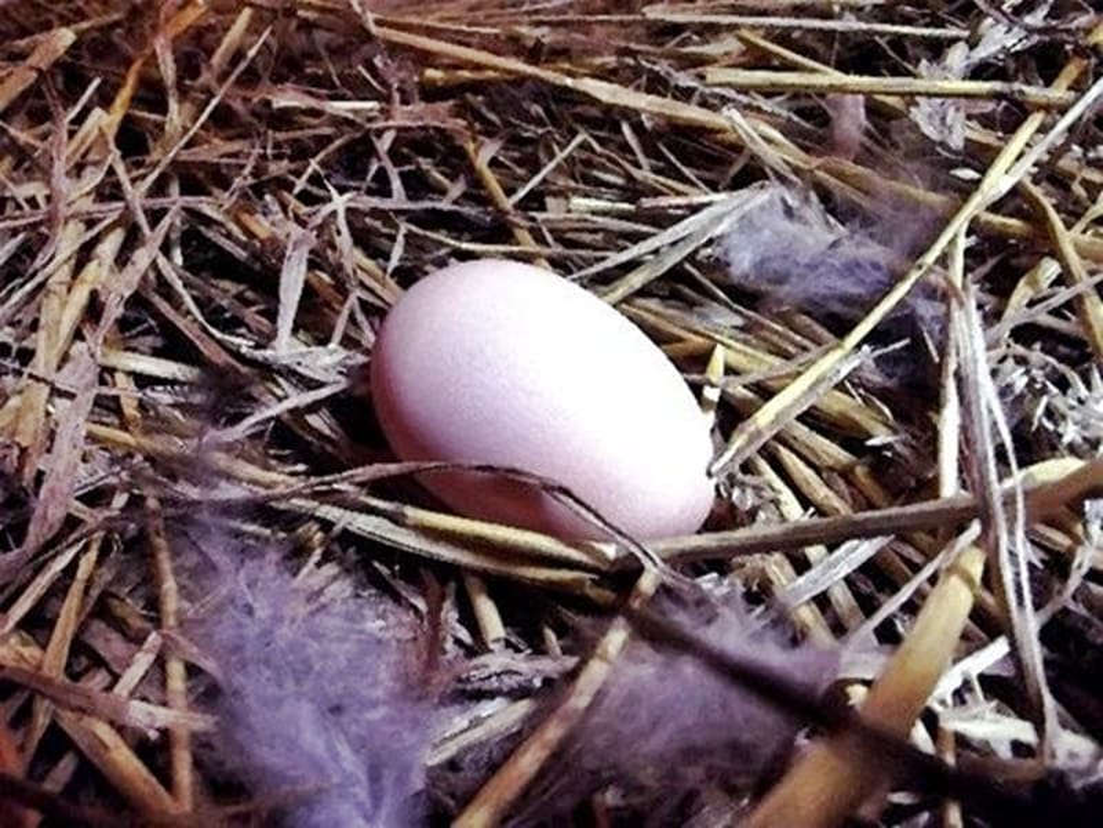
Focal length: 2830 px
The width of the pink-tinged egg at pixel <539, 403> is 4 cm.
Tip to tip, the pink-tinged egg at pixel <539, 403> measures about 6 cm.
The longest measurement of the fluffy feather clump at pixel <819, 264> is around 4 cm.
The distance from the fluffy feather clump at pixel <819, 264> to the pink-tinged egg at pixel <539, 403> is 7 cm.
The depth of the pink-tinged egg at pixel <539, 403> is 42 cm.
